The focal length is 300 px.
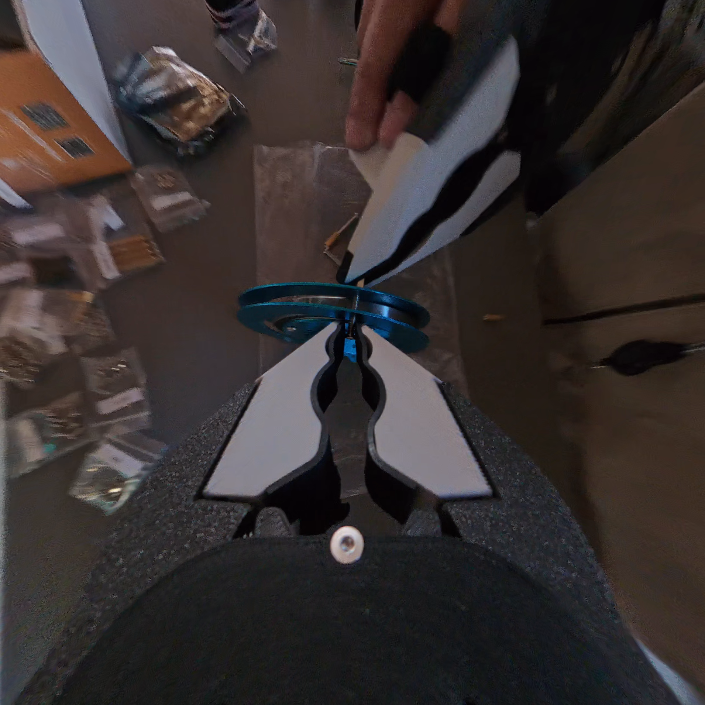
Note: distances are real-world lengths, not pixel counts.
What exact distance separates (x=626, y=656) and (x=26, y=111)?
0.343m

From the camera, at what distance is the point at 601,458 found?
260 millimetres

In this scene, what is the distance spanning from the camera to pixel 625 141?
0.860 feet

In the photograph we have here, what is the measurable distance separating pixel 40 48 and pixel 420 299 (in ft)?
0.946

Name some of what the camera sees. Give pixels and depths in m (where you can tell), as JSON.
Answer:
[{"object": "clear plastic bag", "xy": [304, 190]}, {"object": "orange-and-white box", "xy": [55, 124], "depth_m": 0.198}, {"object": "table", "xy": [197, 305], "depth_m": 0.244}, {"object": "blue metal wheel", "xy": [304, 318], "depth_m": 0.156}, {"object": "thin pin", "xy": [354, 305], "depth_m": 0.140}]

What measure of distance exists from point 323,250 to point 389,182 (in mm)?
153

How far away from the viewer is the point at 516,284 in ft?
0.934

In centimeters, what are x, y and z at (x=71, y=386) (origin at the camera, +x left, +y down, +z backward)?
(21.1, 2.5, -22.3)

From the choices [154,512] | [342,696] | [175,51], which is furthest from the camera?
[175,51]

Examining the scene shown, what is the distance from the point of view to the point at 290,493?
66 mm

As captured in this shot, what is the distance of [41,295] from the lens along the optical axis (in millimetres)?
224

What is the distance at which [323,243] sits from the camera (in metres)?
0.266

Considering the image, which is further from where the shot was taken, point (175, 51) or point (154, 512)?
point (175, 51)

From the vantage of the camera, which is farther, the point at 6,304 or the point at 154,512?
the point at 6,304

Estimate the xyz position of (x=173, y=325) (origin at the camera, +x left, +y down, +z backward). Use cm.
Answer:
(14.4, -2.2, -23.9)

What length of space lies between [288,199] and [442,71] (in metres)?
0.193

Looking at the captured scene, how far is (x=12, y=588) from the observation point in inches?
7.88

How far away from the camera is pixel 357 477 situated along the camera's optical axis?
9.51 inches
